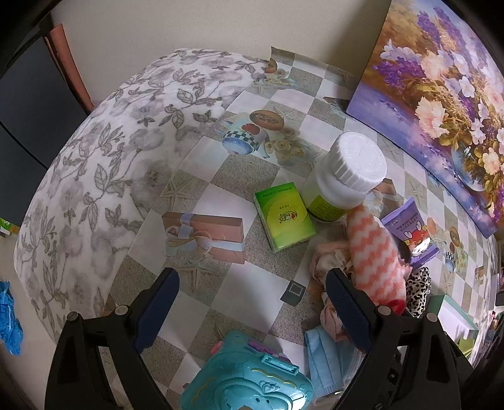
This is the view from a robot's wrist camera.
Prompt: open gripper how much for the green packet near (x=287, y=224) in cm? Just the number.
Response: 4.8

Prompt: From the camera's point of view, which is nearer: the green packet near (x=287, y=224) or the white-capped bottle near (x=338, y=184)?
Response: white-capped bottle

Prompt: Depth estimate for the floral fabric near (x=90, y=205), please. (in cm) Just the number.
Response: 20.5

